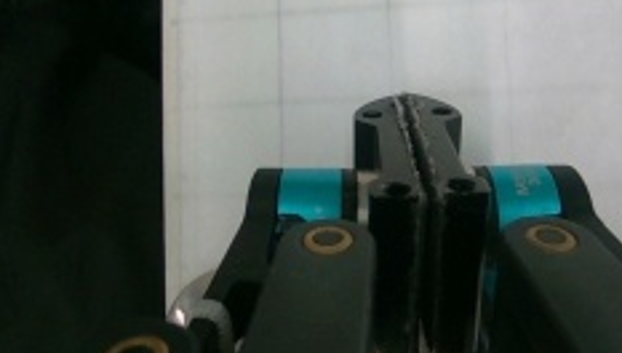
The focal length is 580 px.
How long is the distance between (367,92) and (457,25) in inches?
0.92

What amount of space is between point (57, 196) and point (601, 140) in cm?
22.6

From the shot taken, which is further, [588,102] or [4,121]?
[4,121]

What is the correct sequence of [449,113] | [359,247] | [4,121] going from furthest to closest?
[4,121] > [449,113] > [359,247]

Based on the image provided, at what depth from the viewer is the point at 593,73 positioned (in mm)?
112

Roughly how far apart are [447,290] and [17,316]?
0.23 metres

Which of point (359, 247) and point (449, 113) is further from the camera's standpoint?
point (449, 113)

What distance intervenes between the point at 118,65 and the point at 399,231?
281mm

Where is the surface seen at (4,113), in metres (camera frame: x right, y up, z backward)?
(-0.143, 0.030, -0.277)

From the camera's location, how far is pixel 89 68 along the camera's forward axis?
30.9cm

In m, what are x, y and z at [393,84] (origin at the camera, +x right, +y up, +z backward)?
(0.017, 0.019, -0.120)

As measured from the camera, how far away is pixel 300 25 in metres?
0.12

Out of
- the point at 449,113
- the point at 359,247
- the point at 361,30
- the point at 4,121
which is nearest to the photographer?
the point at 359,247

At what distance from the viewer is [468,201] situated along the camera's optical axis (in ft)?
0.24

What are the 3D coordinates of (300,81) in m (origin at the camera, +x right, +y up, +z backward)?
(-0.002, 0.021, -0.124)

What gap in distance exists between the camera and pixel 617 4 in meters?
0.11

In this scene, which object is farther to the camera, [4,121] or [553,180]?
[4,121]

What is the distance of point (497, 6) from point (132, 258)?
0.19 m

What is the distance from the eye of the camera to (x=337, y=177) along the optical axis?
0.266 feet

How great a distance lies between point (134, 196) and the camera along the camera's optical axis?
26.7 centimetres

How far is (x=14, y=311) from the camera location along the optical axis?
0.836 feet

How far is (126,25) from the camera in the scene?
1.079 ft
